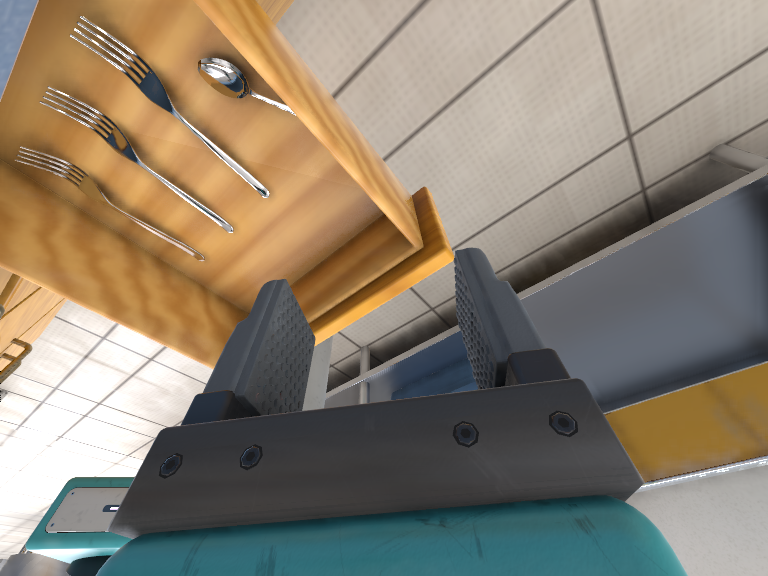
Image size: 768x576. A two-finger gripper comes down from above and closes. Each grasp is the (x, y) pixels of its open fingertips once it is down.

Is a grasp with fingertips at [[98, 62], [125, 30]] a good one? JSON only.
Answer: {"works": true}

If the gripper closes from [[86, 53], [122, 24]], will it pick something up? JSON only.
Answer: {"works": true}

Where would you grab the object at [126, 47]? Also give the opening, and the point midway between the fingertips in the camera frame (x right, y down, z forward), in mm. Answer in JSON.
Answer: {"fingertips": [[94, 61], [122, 24]], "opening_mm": 47, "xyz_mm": [-245, -217, 270]}

